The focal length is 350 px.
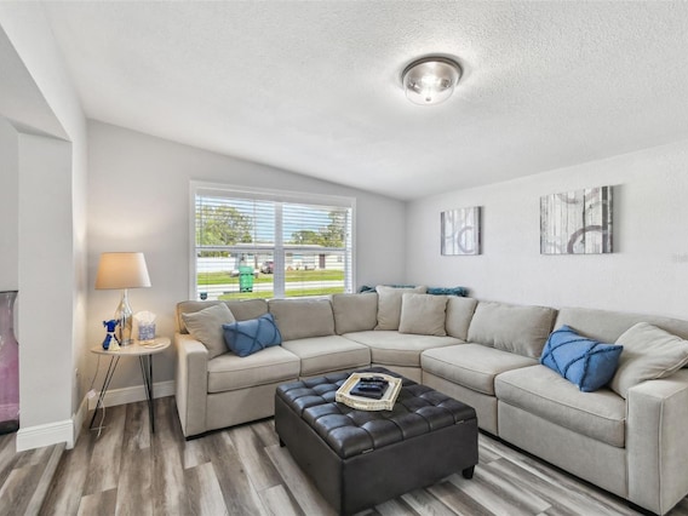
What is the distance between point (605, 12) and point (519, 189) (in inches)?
81.9

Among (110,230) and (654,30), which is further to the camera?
(110,230)

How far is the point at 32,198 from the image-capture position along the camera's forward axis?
216 cm

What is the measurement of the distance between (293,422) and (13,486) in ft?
4.92

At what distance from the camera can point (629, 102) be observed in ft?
6.93

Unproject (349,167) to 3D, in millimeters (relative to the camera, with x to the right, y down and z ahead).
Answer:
(50, -941, 3695)

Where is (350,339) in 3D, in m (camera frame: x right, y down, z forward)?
(0.06, 0.81, 3.50)

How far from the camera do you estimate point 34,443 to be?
2.14 m

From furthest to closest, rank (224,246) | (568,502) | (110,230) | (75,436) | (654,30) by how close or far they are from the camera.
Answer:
(224,246) → (110,230) → (75,436) → (568,502) → (654,30)

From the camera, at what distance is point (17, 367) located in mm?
2330

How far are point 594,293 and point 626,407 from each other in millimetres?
1224

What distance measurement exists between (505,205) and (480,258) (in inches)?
23.8

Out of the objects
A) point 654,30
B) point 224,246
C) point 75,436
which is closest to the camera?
point 654,30

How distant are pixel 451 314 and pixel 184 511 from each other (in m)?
2.81

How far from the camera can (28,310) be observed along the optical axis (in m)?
2.16

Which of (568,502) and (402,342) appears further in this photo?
(402,342)

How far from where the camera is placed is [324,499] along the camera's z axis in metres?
1.89

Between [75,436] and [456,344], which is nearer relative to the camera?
[75,436]

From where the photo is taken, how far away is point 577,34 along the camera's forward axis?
1.63m

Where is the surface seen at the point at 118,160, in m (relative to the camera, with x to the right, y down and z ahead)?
(-2.05, -0.88, 3.10)

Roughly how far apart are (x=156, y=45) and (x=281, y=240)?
233 cm

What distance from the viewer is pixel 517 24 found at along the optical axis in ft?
5.27

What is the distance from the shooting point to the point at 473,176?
141 inches
